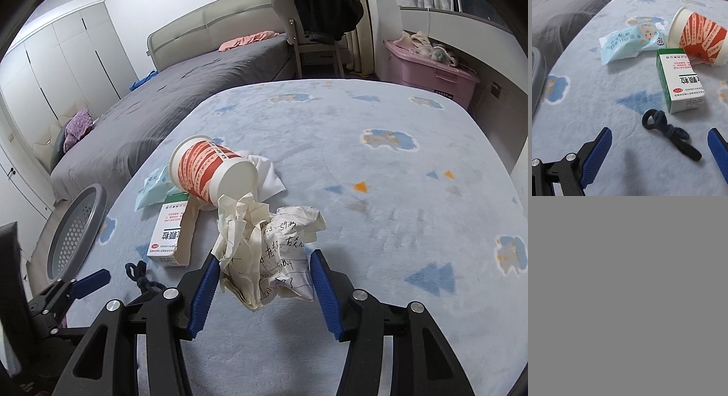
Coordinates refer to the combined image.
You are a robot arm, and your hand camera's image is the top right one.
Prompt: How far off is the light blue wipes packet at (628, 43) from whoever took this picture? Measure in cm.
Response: 18.7 cm

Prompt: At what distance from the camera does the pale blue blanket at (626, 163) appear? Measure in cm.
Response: 13.1 cm

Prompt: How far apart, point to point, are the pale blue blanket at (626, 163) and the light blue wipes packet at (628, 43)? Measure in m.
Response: 0.153 m

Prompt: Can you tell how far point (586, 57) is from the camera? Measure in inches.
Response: 8.8 in

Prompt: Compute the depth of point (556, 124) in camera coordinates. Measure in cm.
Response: 16.5 cm

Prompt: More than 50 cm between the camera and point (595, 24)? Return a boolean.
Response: false

